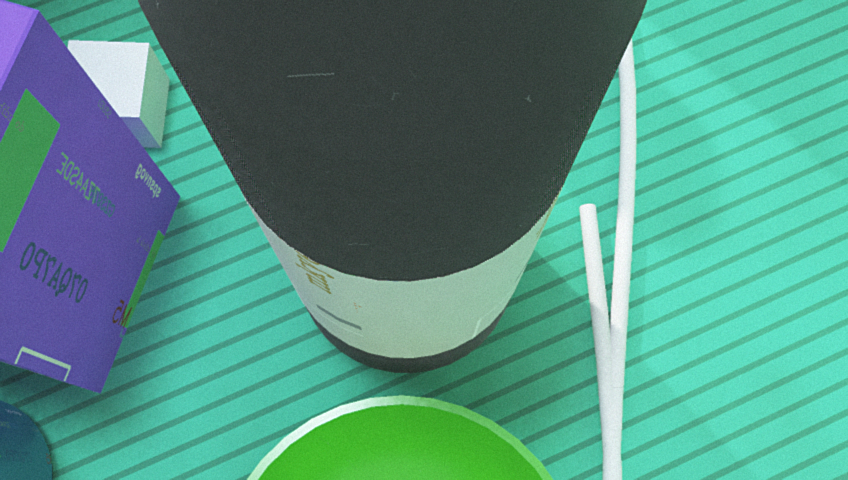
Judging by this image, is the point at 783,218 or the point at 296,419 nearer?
the point at 296,419

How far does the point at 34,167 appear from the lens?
0.845 feet

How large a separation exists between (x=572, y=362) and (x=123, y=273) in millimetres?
178

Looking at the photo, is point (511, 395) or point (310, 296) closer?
point (310, 296)

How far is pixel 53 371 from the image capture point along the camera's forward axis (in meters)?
0.31

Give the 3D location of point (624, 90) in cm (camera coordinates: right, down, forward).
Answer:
(8.6, -6.4, 38.9)

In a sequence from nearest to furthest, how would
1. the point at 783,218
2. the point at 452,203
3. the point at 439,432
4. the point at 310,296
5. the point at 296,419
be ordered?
the point at 452,203, the point at 310,296, the point at 439,432, the point at 296,419, the point at 783,218

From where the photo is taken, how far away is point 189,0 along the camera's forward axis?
0.13 m

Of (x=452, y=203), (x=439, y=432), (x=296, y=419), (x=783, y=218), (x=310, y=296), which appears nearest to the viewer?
(x=452, y=203)

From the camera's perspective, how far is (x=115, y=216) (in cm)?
32.1

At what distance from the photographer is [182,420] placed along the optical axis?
35.5 centimetres

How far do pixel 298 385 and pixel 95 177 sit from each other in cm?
11.5

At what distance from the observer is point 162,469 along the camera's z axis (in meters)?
0.35

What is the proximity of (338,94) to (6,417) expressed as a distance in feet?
0.83

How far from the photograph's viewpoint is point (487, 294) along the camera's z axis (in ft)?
0.84

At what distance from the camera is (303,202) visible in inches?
6.59

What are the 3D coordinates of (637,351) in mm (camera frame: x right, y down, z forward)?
(85, 45, 364)

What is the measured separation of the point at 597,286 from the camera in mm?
364

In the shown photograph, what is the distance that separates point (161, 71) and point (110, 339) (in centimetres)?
11.5

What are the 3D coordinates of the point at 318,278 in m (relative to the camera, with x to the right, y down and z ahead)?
(-0.027, 0.010, 0.231)

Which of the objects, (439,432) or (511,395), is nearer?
(439,432)

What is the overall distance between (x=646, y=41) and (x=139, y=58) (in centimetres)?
21.6

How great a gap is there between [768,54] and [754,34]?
0.036 feet
